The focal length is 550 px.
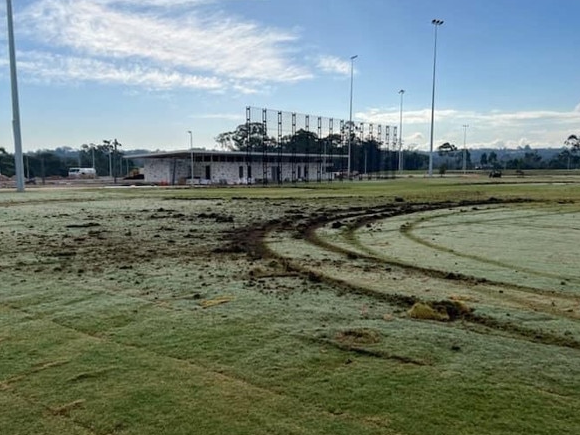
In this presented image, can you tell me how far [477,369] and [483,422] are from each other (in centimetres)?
94

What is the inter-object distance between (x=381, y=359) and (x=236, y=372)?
1242mm

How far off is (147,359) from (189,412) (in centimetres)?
109

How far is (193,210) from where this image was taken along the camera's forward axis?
2047 cm

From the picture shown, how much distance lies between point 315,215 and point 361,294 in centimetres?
1146

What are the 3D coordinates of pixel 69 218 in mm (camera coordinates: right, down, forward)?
(-7061, 34, 17543)

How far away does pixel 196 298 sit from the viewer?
672 centimetres

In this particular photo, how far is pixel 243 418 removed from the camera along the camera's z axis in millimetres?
3597

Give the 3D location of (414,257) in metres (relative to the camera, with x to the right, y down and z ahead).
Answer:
(2.31, 0.74, 10.12)

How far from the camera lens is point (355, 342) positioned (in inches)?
199

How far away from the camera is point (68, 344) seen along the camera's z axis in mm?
5012

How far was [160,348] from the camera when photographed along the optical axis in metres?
4.92

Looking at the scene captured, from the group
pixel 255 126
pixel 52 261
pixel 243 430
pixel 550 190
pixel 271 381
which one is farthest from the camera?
pixel 255 126

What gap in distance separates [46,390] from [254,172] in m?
69.8

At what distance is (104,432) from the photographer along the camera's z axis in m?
3.45

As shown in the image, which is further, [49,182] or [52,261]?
[49,182]

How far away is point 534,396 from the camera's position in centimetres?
392

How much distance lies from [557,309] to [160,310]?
14.9ft

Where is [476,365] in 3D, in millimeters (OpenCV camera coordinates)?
(1550, 1231, 4521)

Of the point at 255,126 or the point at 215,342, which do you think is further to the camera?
the point at 255,126

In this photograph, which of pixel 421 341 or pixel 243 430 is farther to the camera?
pixel 421 341

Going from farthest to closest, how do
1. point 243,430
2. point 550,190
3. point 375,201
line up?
point 550,190, point 375,201, point 243,430

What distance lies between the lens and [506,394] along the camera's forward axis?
3.95 metres
